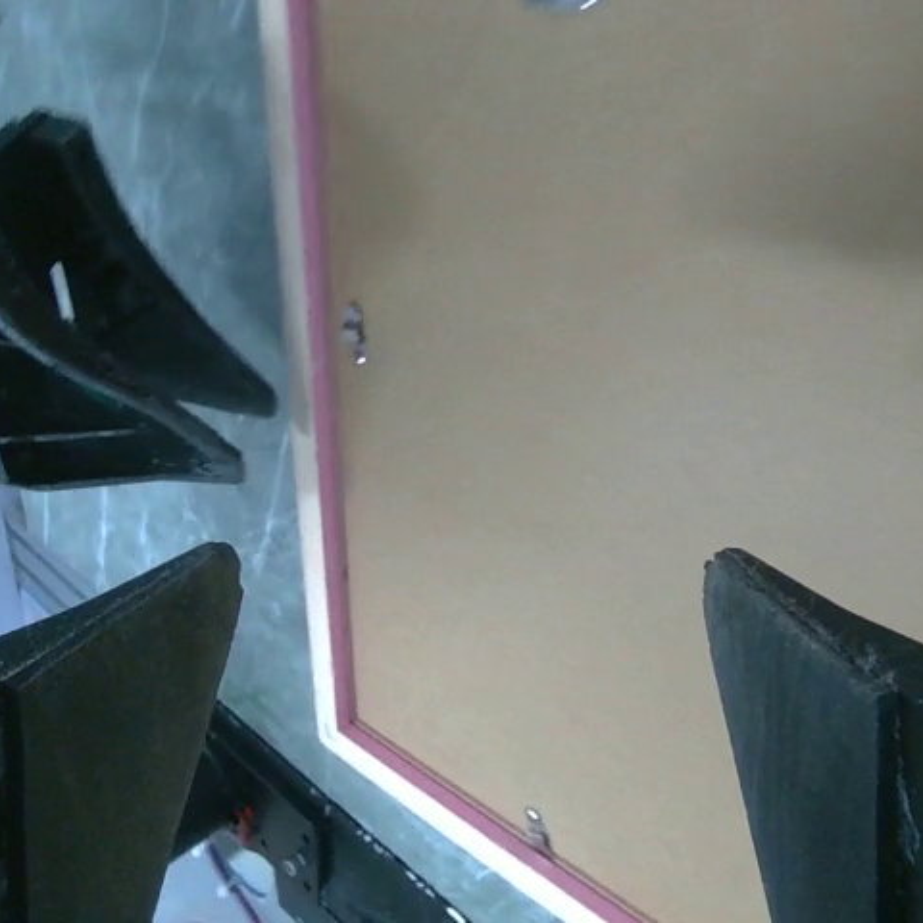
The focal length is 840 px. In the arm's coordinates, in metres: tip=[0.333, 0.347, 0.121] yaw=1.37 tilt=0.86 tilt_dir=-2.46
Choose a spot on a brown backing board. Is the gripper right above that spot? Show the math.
Brown backing board: pixel (825, 274)
Going straight down, the gripper lands at: (748, 423)
Error right in the image ≈ 0.016 m
Error up in the image ≈ 0.041 m
Image right, in the arm's axes = (cos(yaw), sin(yaw)) = (cos(1.37), sin(1.37)) = (0.199, 0.980)
Image up, in the arm's axes = (-sin(yaw), cos(yaw)) = (-0.980, 0.199)
Move = error right * image right + error up * image up = 0.016 * (0.199, 0.980) + 0.041 * (-0.980, 0.199) = (-0.037, 0.024) m
New position = tip + move = (0.333, 0.347) + (-0.037, 0.024) = (0.296, 0.371) m
Length of the move = sqrt((-0.037)^2 + 0.024^2) = 0.044 m
Lined up (within 0.02 m)? 0.044 >= 0.02, so no
